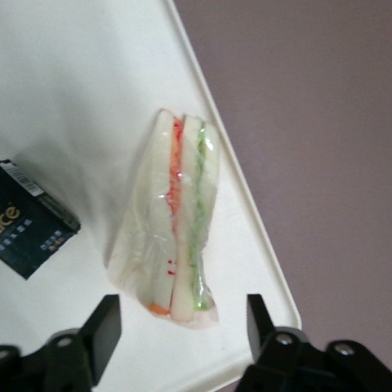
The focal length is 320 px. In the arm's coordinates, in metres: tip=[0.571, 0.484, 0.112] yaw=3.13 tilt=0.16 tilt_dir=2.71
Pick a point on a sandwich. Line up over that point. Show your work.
Sandwich: at (178, 237)
Spot straight below the gripper: (180, 270)
Gap right in the image ≈ 0.001 m
Gap up in the image ≈ 0.016 m
Image right, in the arm's axes = (cos(yaw), sin(yaw)) = (cos(3.13), sin(3.13)) = (-1.000, 0.012)
Image up, in the arm's axes = (-sin(yaw), cos(yaw)) = (-0.012, -1.000)
Move = gap right × image right + gap up × image up = 0.001 × (-1.000, 0.012) + 0.016 × (-0.012, -1.000) = (-0.001, -0.016) m
Goal = tip + move = (0.571, 0.484) + (-0.001, -0.016) = (0.570, 0.468) m
Distance to move = √((-0.001)² + (-0.016)²) = 0.016 m
Already lined up (within 0.02 m)? 0.016 < 0.02, so yes
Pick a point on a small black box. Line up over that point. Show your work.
Small black box: at (12, 216)
Spot straight below the gripper: (180, 270)
Gap right in the image ≈ -0.113 m
Gap up in the image ≈ 0.030 m
Image right, in the arm's axes = (cos(yaw), sin(yaw)) = (cos(3.13), sin(3.13)) = (-1.000, 0.012)
Image up, in the arm's axes = (-sin(yaw), cos(yaw)) = (-0.012, -1.000)
Move = gap right × image right + gap up × image up = -0.113 × (-1.000, 0.012) + 0.030 × (-0.012, -1.000) = (0.113, -0.031) m
Goal = tip + move = (0.571, 0.484) + (0.113, -0.031) = (0.684, 0.453) m
Distance to move = √(0.113² + (-0.031)²) = 0.117 m
Already lined up (within 0.02 m)? 0.117 ≥ 0.02, so no
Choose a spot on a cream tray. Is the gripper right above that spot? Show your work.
Cream tray: at (63, 90)
Spot straight below the gripper: (180, 270)
Gap right in the image ≈ -0.078 m
Gap up in the image ≈ 0.117 m
Image right, in the arm's axes = (cos(yaw), sin(yaw)) = (cos(3.13), sin(3.13)) = (-1.000, 0.012)
Image up, in the arm's axes = (-sin(yaw), cos(yaw)) = (-0.012, -1.000)
Move = gap right × image right + gap up × image up = -0.078 × (-1.000, 0.012) + 0.117 × (-0.012, -1.000) = (0.077, -0.118) m
Goal = tip + move = (0.571, 0.484) + (0.077, -0.118) = (0.648, 0.366) m
Distance to move = √(0.077² + (-0.118)²) = 0.141 m
Lined up (within 0.02 m)? 0.141 ≥ 0.02, so no
